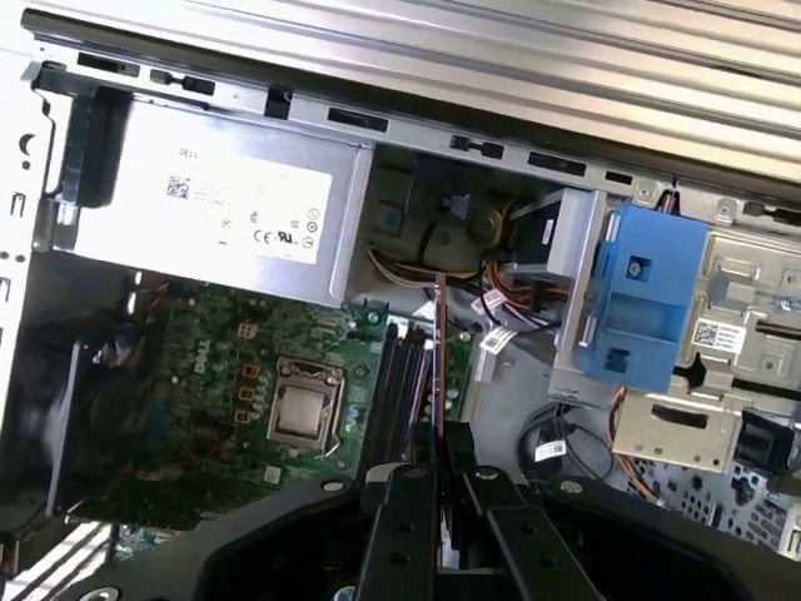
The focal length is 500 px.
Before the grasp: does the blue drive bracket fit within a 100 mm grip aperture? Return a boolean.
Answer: true
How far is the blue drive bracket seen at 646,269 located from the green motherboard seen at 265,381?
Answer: roughly 277 mm
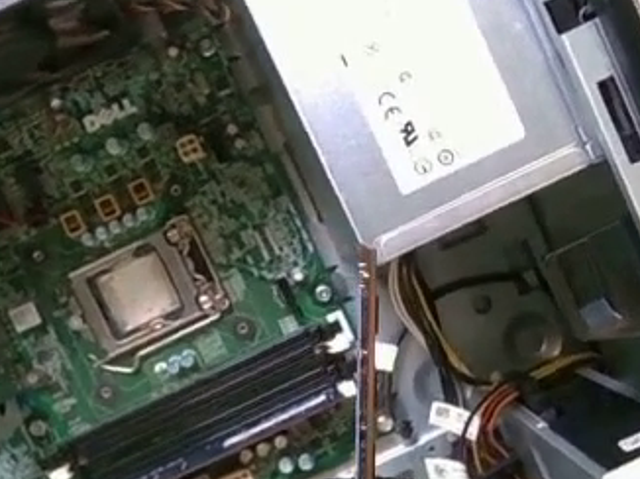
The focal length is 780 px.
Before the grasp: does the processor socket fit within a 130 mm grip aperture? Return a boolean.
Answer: true
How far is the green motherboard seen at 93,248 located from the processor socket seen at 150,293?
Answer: roughly 36 mm
